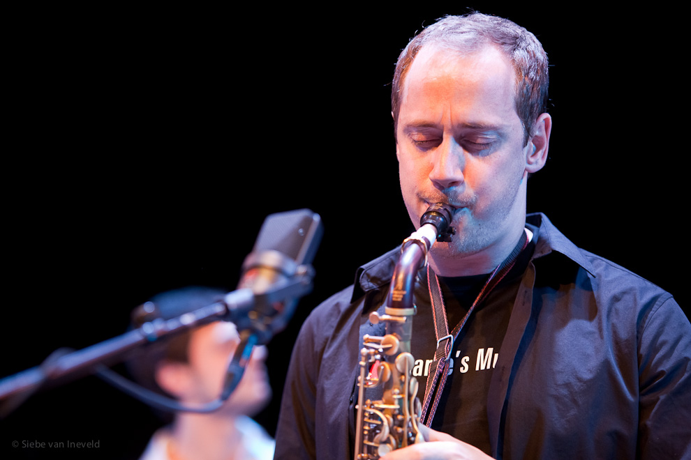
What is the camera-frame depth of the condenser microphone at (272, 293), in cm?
371.5
